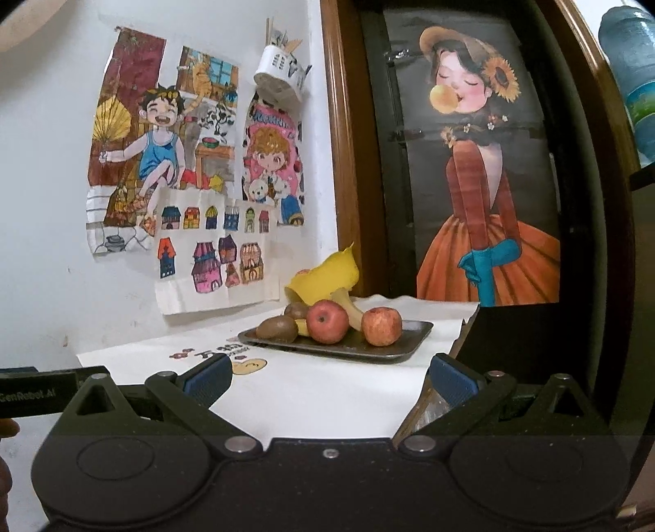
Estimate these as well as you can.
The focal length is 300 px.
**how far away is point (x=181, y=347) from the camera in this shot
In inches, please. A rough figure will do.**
19

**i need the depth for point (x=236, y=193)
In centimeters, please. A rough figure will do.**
71

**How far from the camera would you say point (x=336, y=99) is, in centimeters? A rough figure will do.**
92

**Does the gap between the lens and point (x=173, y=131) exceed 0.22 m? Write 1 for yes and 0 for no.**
1

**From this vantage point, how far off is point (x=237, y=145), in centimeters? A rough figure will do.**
70

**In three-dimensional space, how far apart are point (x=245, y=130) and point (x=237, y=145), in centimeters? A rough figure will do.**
6

